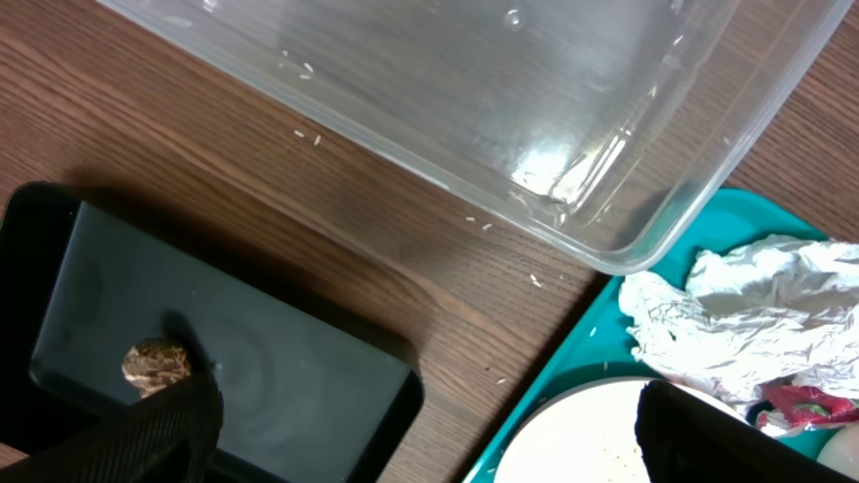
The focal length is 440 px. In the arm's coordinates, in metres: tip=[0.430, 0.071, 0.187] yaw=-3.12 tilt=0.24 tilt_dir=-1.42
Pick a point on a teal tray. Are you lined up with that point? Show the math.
Teal tray: pixel (741, 216)
Spot straight below the gripper: (439, 231)
Offset right in the image ≈ 0.185 m
Offset up in the image ≈ 0.015 m
Image right, in the arm's axes = (cos(yaw), sin(yaw)) = (cos(-3.12), sin(-3.12)) = (-1.000, -0.022)
Image up, in the arm's axes = (-sin(yaw), cos(yaw)) = (0.022, -1.000)
Move = offset right × image right + offset up × image up = 0.185 × (-1.000, -0.022) + 0.015 × (0.022, -1.000) = (-0.185, -0.019) m
Target = tip + move = (0.430, 0.071) + (-0.185, -0.019) = (0.245, 0.052) m
Length of the move = √((-0.185)² + (-0.019)²) = 0.186 m
Lined up (within 0.02 m)? 0.186 ≥ 0.02, so no
